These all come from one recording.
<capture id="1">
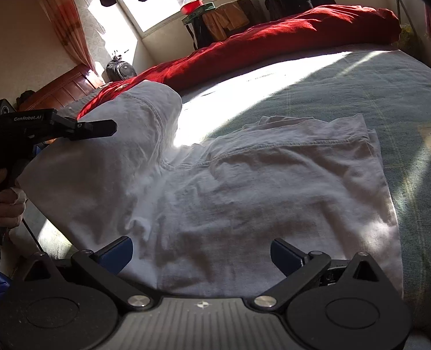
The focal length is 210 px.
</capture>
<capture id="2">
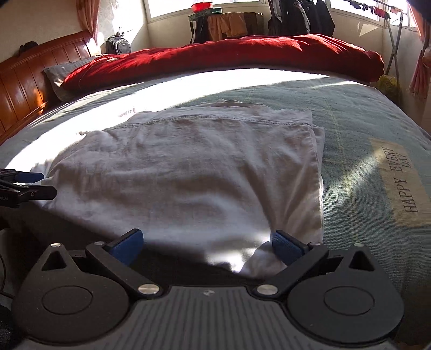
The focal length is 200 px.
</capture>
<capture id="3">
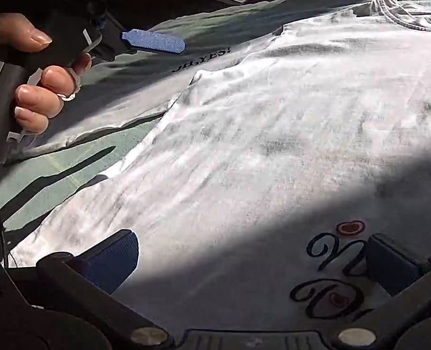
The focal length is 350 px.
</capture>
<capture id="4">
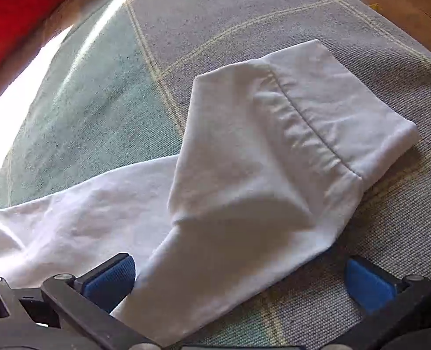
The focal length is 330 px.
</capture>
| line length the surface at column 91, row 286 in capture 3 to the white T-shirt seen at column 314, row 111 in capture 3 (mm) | 217 |
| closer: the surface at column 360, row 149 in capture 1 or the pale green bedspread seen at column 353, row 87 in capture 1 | surface at column 360, row 149 in capture 1 |
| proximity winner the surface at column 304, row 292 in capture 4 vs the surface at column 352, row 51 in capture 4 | surface at column 304, row 292 in capture 4 |
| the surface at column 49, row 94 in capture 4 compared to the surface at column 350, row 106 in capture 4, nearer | surface at column 350, row 106 in capture 4 |
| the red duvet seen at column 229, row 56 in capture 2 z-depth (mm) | 674 |
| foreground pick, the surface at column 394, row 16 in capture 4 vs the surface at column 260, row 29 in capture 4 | surface at column 260, row 29 in capture 4 |
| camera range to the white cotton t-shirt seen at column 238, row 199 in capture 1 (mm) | 233 |
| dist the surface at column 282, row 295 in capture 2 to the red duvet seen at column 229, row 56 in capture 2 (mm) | 827 |
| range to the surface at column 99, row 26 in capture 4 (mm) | 315 |
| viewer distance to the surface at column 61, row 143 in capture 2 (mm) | 330 |
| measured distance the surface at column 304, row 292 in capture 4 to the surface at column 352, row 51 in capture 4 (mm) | 150 |
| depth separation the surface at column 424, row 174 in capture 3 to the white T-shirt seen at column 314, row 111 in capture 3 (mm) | 89 |
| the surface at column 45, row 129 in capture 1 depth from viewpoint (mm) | 151 |
